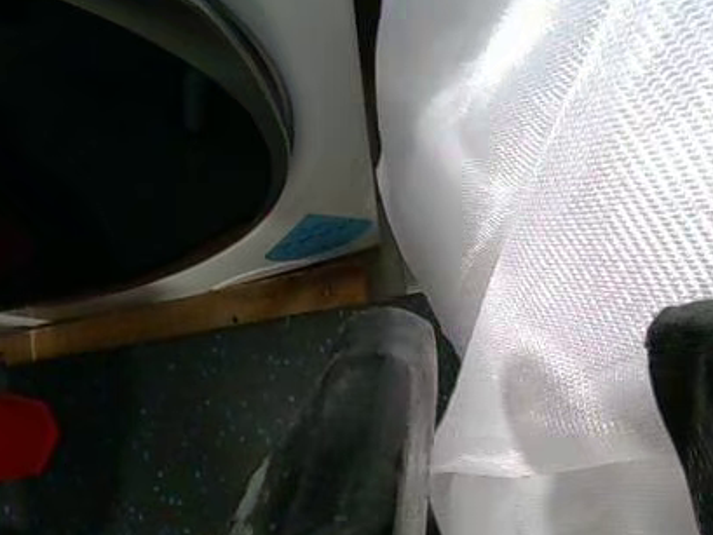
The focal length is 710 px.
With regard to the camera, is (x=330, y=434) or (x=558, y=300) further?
(x=558, y=300)

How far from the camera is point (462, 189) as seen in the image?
20.6cm

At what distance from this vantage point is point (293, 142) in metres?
0.448

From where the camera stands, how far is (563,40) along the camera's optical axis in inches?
5.18

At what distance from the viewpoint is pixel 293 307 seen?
0.739 meters

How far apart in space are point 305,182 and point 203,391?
25.7 cm

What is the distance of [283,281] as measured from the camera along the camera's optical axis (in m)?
0.752

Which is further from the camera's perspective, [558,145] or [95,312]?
[95,312]

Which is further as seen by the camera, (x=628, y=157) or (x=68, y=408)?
(x=68, y=408)

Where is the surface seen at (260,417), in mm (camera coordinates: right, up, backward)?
(-87, -140, -661)

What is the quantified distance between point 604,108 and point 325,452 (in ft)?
0.258

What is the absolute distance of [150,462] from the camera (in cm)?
66.3

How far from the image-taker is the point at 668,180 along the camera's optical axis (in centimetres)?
10.2

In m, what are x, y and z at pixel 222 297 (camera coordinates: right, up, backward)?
(-0.137, -0.032, -0.755)

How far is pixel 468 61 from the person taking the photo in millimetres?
197

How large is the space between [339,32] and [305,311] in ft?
1.324

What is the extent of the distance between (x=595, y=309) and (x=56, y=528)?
26.16 inches

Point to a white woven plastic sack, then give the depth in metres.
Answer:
(696, 135), 0.098 metres
